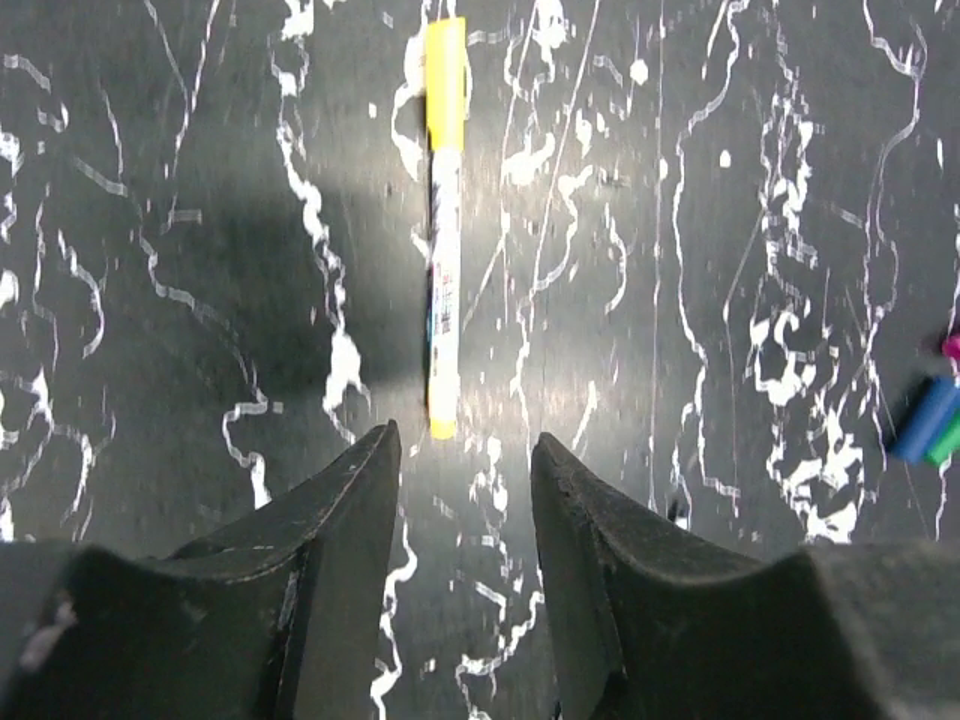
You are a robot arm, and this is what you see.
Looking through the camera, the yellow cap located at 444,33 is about nineteen centimetres away.
